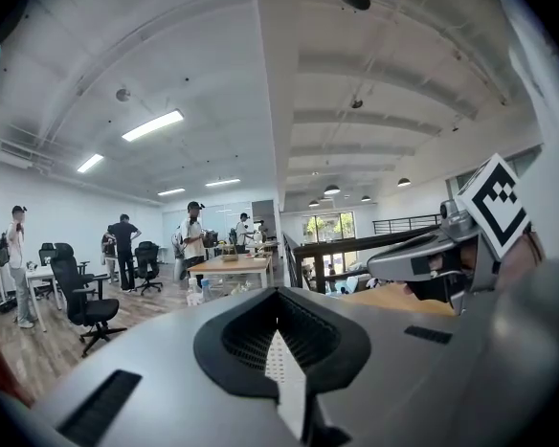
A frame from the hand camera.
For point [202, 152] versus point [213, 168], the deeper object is point [213, 168].
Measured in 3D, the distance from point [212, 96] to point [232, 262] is 9.3 ft.
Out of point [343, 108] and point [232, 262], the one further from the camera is point [343, 108].
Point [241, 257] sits 6.9 ft from the camera.
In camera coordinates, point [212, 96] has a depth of 6.2 ft.
